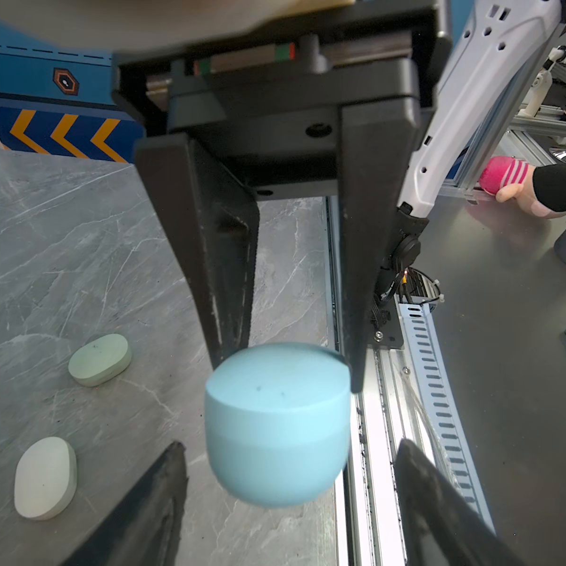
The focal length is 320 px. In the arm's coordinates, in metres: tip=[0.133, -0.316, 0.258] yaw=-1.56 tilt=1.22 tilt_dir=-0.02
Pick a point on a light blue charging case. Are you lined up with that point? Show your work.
Light blue charging case: at (279, 390)
Going straight down, the gripper lands at: (288, 460)
Error right in the image ~ -0.005 m
Error up in the image ~ 0.008 m
Image right, in the arm's axes = (cos(yaw), sin(yaw)) = (cos(-1.56), sin(-1.56)) = (0.011, -1.000)
Image up, in the arm's axes = (-sin(yaw), cos(yaw)) = (1.000, 0.011)
Move = error right * image right + error up * image up = -0.005 * (0.011, -1.000) + 0.008 * (1.000, 0.011) = (0.008, 0.005) m
Target = tip + move = (0.133, -0.316) + (0.008, 0.005) = (0.141, -0.311) m
Length of the move = sqrt(0.008**2 + 0.005**2) = 0.009 m
Lined up (within 0.02 m)? 0.009 < 0.02, so yes
